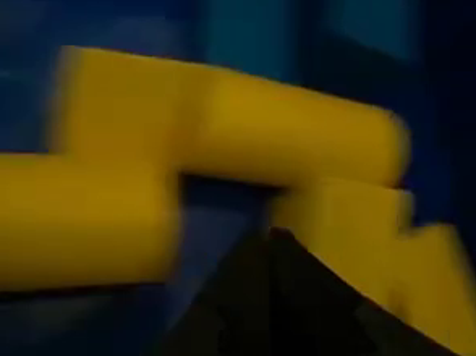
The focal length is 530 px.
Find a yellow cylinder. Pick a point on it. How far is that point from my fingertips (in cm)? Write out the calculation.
Where the fingertips would meet: pixel (269, 251), depth ≈ 11.0 cm
Yellow cylinder: pixel (279, 133), depth ≈ 13.5 cm
Ahead = object depth - fingertip depth = 13.5 - 11.0 = 2.5 cm
Right of the fingertips ≈ 0.5 cm
Down from the fingertips ≈ -2.6 cm
Distance = sqrt(ahead^2 + right^2 + down^2) = sqrt(2.5^2 + 0.5^2 + (-2.6)^2) = 3.6 cm
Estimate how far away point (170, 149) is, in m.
0.13
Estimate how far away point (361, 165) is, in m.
0.14
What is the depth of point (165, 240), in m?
0.12
